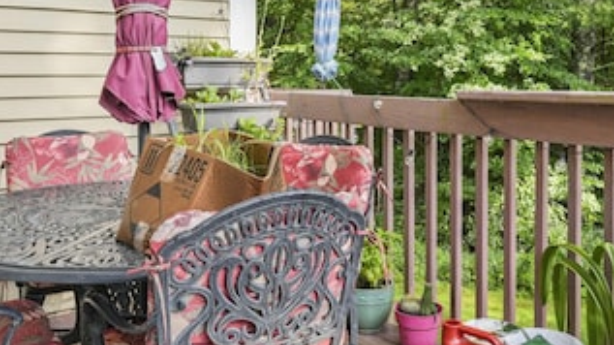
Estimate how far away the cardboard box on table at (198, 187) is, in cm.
171.5
